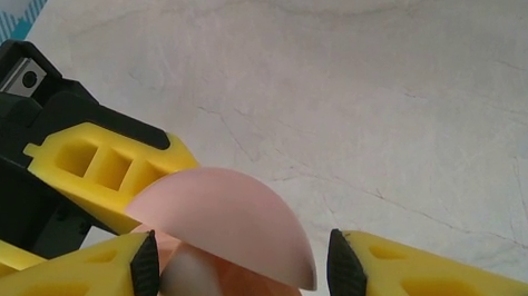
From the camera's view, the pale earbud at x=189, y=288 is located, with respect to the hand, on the left.
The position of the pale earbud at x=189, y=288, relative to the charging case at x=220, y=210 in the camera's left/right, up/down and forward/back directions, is 0.006 metres to the left, 0.016 metres down and 0.001 metres back.
